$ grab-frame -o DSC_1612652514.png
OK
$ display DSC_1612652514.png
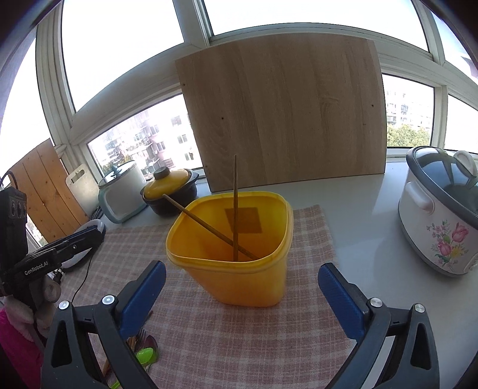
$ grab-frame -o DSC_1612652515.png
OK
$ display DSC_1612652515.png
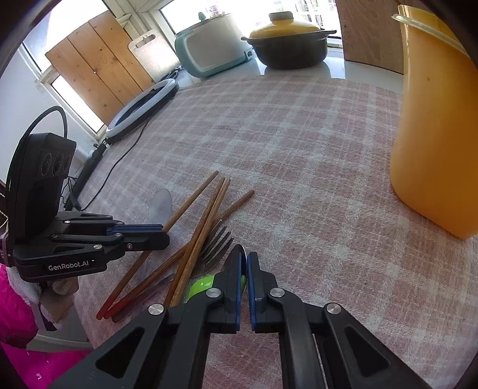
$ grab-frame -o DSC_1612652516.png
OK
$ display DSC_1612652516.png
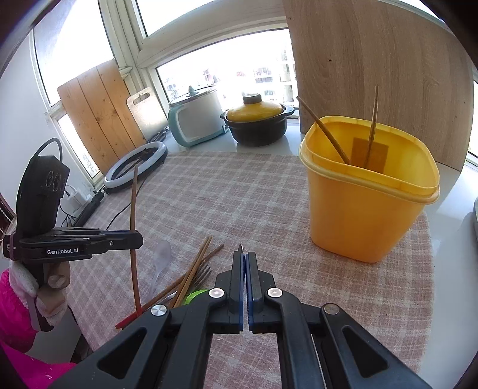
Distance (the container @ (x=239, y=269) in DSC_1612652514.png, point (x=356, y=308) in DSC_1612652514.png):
11.2 centimetres
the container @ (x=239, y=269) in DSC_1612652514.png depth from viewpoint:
15.9 centimetres
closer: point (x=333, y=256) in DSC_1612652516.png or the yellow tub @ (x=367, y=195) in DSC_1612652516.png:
the yellow tub @ (x=367, y=195) in DSC_1612652516.png
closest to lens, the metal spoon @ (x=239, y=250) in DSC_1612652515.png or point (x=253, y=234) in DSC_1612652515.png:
the metal spoon @ (x=239, y=250) in DSC_1612652515.png
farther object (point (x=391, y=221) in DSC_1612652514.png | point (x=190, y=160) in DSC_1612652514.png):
point (x=190, y=160) in DSC_1612652514.png
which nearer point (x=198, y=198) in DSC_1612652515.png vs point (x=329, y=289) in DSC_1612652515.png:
point (x=329, y=289) in DSC_1612652515.png
